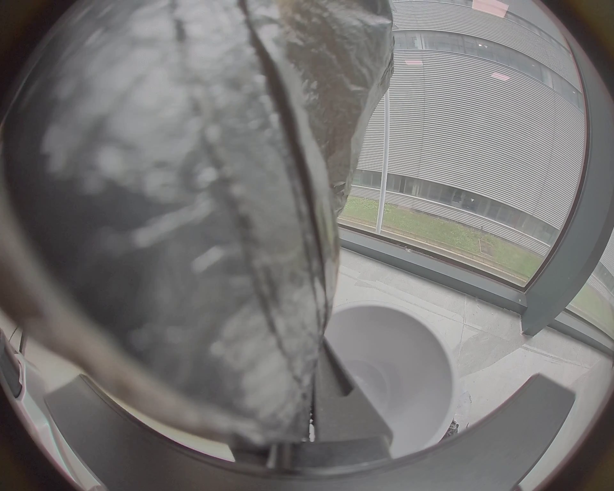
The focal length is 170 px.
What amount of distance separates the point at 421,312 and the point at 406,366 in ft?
0.81

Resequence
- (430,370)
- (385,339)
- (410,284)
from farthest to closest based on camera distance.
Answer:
(410,284), (385,339), (430,370)

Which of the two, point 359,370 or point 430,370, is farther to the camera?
point 359,370

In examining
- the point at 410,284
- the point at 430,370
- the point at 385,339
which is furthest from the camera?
the point at 410,284

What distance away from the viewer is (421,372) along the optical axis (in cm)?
18.4

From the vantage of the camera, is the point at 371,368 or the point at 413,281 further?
the point at 413,281

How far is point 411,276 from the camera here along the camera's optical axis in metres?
0.50

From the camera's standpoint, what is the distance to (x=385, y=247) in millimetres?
567

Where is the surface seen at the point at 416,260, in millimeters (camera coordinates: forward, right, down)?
(497, 372, 46)

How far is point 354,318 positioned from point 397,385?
0.18 m

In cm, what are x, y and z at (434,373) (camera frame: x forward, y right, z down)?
(15.9, 18.1, 17.9)

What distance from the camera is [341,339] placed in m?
0.26

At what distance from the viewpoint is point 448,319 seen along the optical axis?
35.9cm

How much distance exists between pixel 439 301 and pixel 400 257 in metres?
0.19

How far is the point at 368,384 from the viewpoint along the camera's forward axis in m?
0.27

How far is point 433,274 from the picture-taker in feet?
1.50

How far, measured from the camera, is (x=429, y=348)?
0.588 feet

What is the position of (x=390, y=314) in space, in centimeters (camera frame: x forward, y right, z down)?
(22.1, 12.5, 10.2)

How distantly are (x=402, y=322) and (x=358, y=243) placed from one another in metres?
0.42

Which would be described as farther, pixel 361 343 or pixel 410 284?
pixel 410 284

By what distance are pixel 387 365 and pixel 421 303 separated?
258 millimetres

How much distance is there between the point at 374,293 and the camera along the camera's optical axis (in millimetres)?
483

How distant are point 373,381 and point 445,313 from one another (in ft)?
0.97
